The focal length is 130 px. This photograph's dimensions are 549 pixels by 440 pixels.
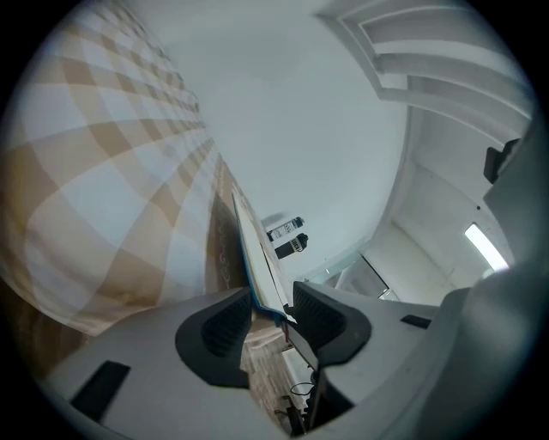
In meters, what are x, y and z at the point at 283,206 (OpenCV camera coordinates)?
(0.060, -0.077, 0.869)

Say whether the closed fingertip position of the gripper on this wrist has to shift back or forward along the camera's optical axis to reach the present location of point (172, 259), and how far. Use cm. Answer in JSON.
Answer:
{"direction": "back", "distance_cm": 3.2}

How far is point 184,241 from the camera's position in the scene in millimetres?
101

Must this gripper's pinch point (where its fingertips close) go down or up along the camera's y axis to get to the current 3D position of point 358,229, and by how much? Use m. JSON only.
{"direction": "down", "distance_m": 0.100}

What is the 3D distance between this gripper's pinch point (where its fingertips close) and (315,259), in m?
1.725

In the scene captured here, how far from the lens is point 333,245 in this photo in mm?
1592

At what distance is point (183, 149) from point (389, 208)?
3225 millimetres

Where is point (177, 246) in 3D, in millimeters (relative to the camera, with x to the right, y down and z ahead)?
(-79, 23, 90)

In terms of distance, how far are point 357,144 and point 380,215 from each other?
1.467 meters

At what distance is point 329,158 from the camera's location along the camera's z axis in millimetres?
753

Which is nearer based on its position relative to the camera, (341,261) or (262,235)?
(262,235)

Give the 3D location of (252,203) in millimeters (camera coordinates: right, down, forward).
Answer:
(-131, -89, 762)

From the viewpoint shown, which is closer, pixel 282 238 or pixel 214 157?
pixel 214 157

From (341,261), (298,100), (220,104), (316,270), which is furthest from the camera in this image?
(341,261)

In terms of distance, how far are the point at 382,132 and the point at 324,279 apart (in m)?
2.567

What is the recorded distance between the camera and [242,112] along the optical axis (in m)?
0.457

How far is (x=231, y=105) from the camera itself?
1.392ft

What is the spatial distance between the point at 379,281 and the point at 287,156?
3.211 m

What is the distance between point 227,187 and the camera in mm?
375

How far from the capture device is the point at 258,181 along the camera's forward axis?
0.692 meters

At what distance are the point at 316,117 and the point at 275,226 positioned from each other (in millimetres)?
747

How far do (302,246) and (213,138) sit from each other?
2.335ft

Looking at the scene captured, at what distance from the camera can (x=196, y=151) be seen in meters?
0.225

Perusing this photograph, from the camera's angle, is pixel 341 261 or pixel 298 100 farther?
pixel 341 261

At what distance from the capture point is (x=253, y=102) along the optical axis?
447mm

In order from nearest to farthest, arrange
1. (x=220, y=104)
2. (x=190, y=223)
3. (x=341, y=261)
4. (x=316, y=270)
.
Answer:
(x=190, y=223) → (x=220, y=104) → (x=316, y=270) → (x=341, y=261)

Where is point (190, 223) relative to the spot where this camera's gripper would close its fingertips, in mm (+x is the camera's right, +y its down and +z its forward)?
(-96, -48, 13)
